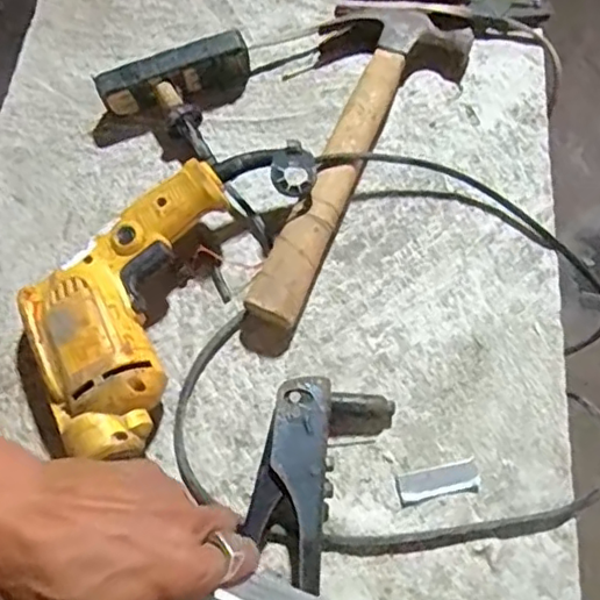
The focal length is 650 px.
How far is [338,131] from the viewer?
0.539m

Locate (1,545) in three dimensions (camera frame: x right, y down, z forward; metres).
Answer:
(-0.125, 0.103, 0.280)

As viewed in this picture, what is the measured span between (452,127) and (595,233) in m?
1.388

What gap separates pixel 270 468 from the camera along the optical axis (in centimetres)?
44.9

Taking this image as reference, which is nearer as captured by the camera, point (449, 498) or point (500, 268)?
point (449, 498)

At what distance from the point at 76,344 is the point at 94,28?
349 millimetres

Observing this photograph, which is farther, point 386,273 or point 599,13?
point 599,13

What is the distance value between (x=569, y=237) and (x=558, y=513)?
4.987ft

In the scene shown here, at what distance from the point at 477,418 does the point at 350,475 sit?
0.102 meters

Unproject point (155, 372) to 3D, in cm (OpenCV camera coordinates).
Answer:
(-10.1, 5.1, 45.9)

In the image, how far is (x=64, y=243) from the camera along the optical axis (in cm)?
55.4

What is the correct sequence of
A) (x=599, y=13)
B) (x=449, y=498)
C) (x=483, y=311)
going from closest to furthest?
(x=449, y=498) → (x=483, y=311) → (x=599, y=13)

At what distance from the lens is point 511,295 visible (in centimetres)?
50.7

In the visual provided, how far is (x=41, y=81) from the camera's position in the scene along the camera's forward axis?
1.990 ft

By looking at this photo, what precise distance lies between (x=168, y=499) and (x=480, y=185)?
0.364 metres

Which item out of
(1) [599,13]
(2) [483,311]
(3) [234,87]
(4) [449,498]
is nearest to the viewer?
(4) [449,498]

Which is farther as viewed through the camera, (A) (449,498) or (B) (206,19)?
(B) (206,19)

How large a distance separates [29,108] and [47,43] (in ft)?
0.250

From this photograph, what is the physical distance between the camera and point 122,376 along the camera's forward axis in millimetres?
441

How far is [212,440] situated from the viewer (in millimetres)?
487

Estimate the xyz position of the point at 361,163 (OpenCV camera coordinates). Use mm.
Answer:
(50, -111, 530)

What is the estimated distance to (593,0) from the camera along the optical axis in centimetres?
225.9

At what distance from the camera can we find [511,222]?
0.531 metres
